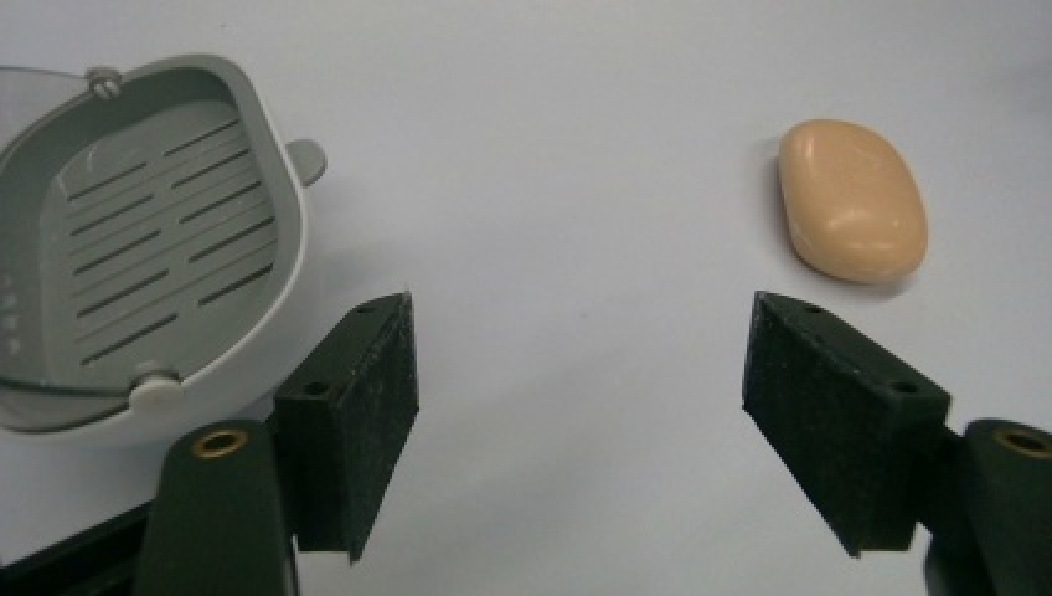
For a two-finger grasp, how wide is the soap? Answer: Best guess: 5.5 centimetres.
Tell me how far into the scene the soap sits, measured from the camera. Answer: Around 21.2 centimetres.
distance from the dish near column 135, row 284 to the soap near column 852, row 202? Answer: About 24.8 centimetres, straight-line.
